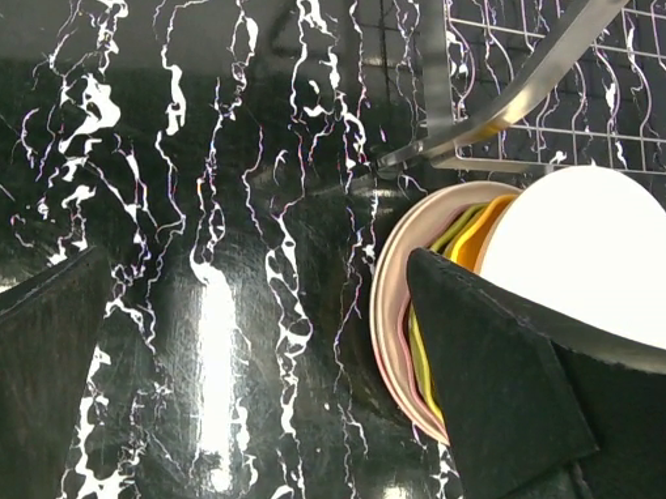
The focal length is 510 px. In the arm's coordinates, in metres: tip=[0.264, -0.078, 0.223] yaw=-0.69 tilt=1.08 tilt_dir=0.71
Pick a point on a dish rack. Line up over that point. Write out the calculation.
Dish rack: pixel (435, 22)
Spot straight below the gripper: (172, 282)
Gap right in the picture ≈ 0.168 m
Gap up in the picture ≈ 0.184 m
Picture right, in the arm's axes = (cos(yaw), sin(yaw)) = (cos(-0.69), sin(-0.69)) = (0.771, -0.637)
Picture up, in the arm's axes = (-sin(yaw), cos(yaw)) = (0.637, 0.771)
Move = gap right × picture right + gap up × picture up = 0.168 × (0.771, -0.637) + 0.184 × (0.637, 0.771) = (0.247, 0.035) m
Goal = tip + move = (0.264, -0.078) + (0.247, 0.035) = (0.511, -0.043) m
Distance to move = √(0.247² + 0.035²) = 0.249 m
Lined up already (within 0.02 m)? 0.249 ≥ 0.02, so no
